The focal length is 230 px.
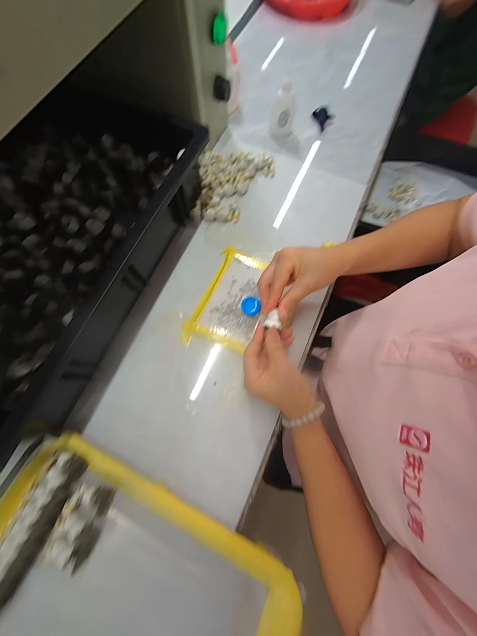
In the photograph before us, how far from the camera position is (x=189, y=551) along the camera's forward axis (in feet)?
0.85

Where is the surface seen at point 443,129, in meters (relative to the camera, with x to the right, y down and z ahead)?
(0.956, -0.881, 1.063)

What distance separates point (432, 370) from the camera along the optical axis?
18.5cm

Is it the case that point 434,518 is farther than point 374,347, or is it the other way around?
point 374,347

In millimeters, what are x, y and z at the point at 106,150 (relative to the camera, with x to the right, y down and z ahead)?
(-213, -269, 367)

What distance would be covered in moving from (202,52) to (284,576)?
66.1 cm

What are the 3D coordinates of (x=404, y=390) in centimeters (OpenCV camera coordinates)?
(14.3, 6.3, 19.6)

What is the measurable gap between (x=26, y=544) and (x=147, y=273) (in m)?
0.34

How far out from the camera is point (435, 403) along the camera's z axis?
0.17m

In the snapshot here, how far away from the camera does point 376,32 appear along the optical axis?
1.860 ft

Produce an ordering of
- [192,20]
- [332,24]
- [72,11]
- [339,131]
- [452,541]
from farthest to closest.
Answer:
[332,24] > [339,131] > [192,20] > [72,11] > [452,541]

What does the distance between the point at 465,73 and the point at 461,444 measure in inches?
45.35

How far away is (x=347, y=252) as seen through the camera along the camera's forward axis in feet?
0.89

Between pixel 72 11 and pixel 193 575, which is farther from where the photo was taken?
pixel 193 575

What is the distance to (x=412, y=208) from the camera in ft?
1.80

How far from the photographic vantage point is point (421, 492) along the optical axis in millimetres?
164

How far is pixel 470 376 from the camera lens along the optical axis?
16.5cm

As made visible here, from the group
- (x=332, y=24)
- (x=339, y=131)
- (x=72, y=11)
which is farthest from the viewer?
(x=332, y=24)

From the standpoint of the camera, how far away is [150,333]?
1.090ft

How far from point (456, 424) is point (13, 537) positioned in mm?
428

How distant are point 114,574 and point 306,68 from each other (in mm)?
914

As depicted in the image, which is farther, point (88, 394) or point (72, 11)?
point (88, 394)

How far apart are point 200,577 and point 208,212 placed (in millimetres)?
476
